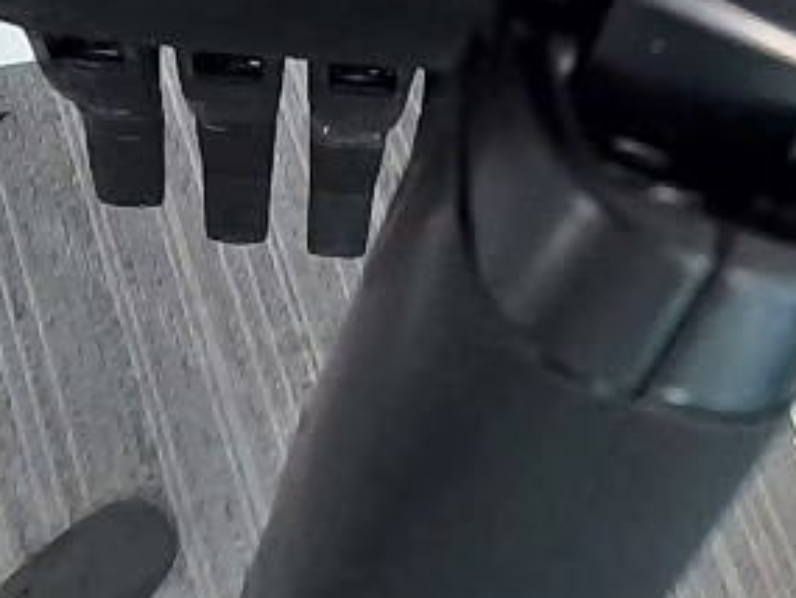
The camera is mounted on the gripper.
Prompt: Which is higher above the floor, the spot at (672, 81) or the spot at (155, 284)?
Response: The spot at (672, 81)

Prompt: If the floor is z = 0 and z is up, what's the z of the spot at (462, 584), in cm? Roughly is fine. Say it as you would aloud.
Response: Fifty-seven centimetres

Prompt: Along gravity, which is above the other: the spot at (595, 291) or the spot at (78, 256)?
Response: The spot at (595, 291)

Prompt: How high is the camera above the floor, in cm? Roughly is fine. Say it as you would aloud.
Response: Sixty-four centimetres

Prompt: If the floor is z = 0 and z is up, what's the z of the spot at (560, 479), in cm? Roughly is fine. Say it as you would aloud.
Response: Fifty-eight centimetres

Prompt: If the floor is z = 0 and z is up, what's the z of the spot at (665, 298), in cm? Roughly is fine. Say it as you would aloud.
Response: Fifty-nine centimetres

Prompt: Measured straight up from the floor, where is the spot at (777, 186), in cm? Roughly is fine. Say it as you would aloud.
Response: Fifty-nine centimetres

